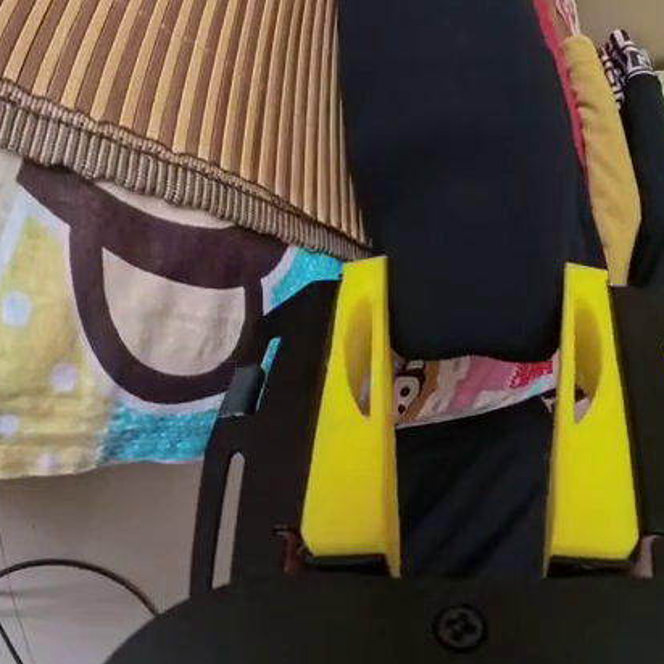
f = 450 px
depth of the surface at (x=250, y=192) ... 6.4 inches
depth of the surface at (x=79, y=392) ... 5.1 inches
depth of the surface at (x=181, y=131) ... 5.4 inches
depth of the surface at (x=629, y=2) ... 52.3 inches
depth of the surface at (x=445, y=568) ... 14.3 inches
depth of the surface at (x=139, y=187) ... 5.1 inches
